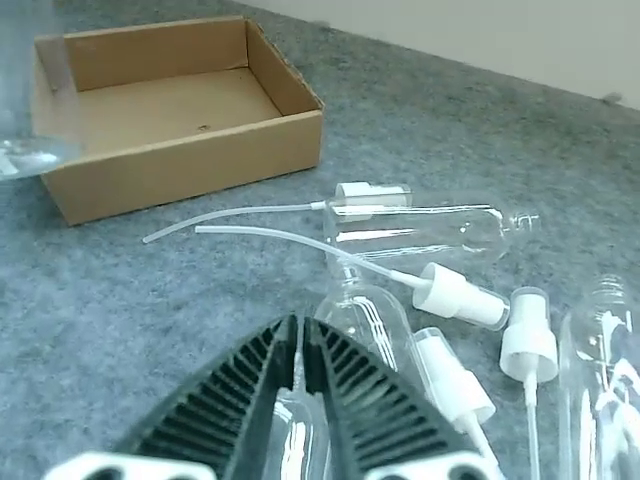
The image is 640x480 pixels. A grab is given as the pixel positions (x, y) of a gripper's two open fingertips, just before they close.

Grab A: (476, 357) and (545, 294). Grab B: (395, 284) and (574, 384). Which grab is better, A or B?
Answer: A

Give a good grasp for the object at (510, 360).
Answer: [[395, 265], [568, 358]]

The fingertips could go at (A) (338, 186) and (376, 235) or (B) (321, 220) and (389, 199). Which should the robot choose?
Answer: A

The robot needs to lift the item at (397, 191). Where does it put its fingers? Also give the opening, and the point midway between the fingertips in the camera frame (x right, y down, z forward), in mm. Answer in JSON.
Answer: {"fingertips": [[347, 179], [361, 249]], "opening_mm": 58, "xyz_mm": [14, -17, 264]}

